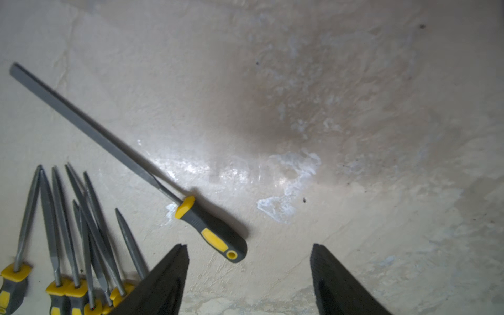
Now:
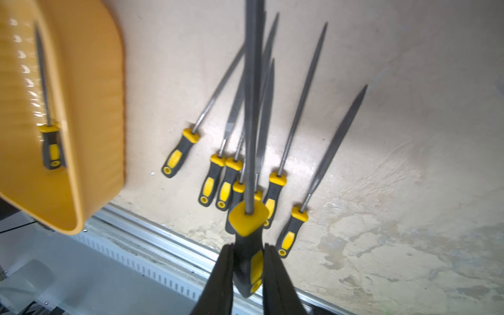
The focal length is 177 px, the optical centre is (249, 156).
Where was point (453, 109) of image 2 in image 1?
[239, 222]
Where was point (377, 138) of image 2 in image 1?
[196, 247]
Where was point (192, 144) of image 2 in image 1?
[20, 281]
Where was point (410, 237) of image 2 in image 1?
[259, 306]
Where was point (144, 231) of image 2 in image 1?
out of view
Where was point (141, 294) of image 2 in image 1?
out of view
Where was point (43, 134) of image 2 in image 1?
out of view
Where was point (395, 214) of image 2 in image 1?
[240, 294]
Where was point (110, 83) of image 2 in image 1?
out of view
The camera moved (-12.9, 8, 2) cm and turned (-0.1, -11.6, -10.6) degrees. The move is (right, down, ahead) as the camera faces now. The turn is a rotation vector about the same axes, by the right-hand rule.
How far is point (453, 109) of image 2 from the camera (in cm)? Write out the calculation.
Same point in image 1: (239, 222)
Lens distortion: small
Without the rotation = (239, 222) rotated by (0.1, 11.6, 10.6) degrees = (263, 222)
Disparity in x = 263 − 453 = -190 px
Pixels from centre = 263 − 249 = 14 px
Depth = (focal length × move right − pixels from centre × move ahead) / disparity = (177 × (-12.9) − 14 × 2) / (-190) = (-2283.3 − 28) / (-190) = -2311.3 / (-190) = 12.2 cm
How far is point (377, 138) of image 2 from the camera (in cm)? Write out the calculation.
Same point in image 1: (196, 247)
Lens distortion: small, but non-square pixels can throw off triangulation
Estimated depth ≈ 14.0 cm
